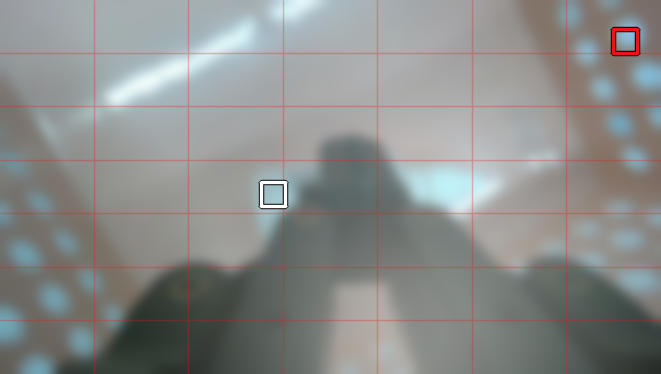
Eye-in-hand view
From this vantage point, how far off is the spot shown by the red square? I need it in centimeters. 11.0 cm, roughly.
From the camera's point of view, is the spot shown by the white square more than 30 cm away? no
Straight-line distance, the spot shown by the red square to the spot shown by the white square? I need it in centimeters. That's roughly 12.8 cm.
